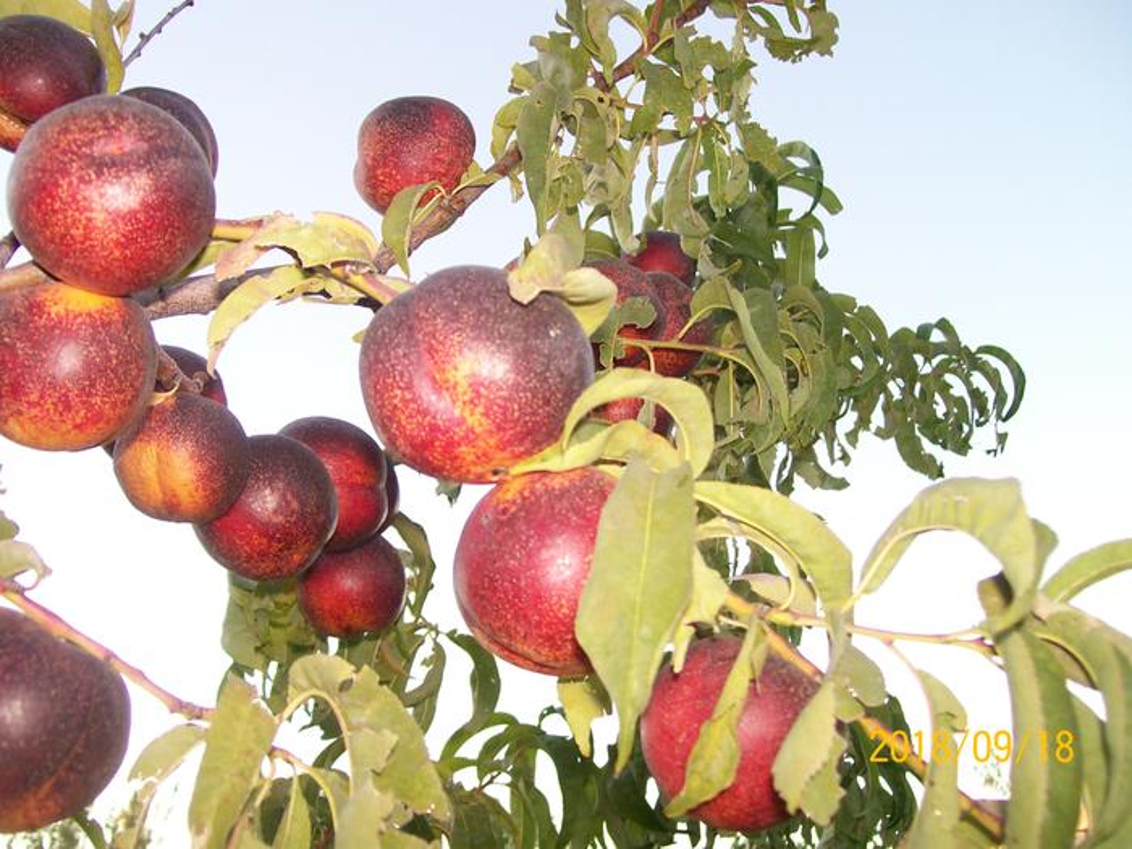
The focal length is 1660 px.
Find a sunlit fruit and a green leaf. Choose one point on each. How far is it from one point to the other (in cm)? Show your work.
Sunlit fruit: pixel (471, 374), depth ≈ 51.8 cm
Green leaf: pixel (637, 587), depth ≈ 45.9 cm
Gap across the image ≈ 7.8 cm
Depth gap = 51.8 - 45.9 = 5.9 cm
Total distance = sqrt(gap across the image^2 + depth gap^2) = sqrt(7.8^2 + 5.9^2) = 9.8 cm
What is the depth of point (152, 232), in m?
0.58
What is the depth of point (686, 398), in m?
0.52
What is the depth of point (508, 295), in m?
0.53
